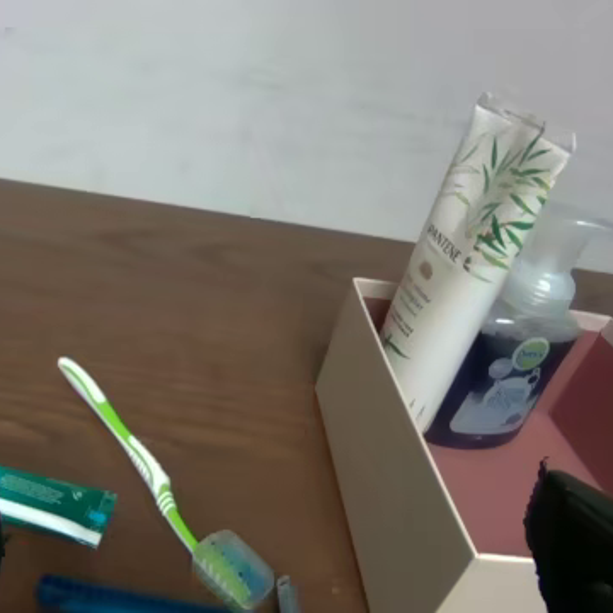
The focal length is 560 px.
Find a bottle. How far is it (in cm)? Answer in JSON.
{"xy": [513, 154], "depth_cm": 25.2}
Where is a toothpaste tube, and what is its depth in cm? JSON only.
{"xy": [51, 504], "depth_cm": 25.9}
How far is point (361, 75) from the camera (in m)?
0.550
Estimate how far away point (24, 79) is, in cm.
52.2
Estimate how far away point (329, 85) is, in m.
0.553
